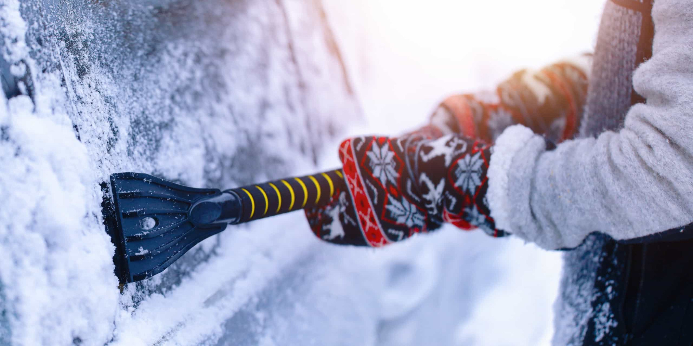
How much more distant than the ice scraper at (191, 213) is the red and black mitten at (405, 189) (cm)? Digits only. 11
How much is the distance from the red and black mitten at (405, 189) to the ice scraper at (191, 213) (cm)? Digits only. 23
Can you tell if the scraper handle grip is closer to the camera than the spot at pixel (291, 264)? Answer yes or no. Yes.
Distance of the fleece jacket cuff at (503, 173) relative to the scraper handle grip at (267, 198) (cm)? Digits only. 23
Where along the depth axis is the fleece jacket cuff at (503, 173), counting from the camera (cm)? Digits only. 46
